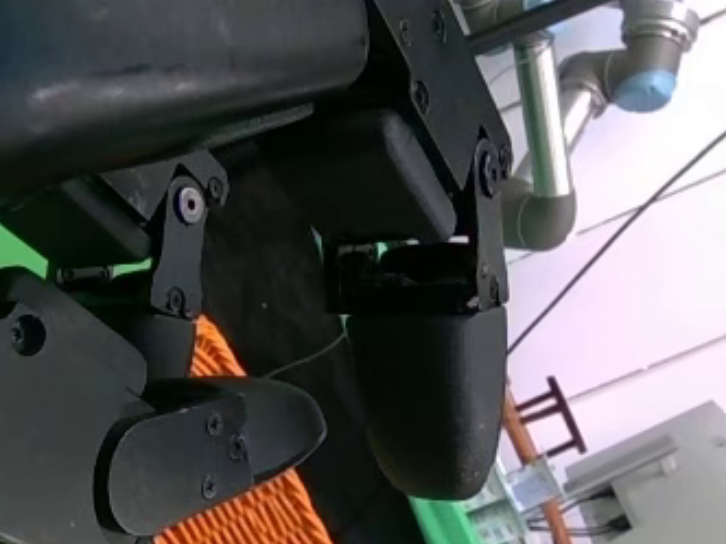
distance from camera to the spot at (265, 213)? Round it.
0.9 meters
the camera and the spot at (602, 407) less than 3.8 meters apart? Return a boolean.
True
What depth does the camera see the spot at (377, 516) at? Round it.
1.0 meters
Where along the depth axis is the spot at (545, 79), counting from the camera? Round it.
1.5 meters
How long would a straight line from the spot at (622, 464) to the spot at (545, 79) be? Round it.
0.7 meters
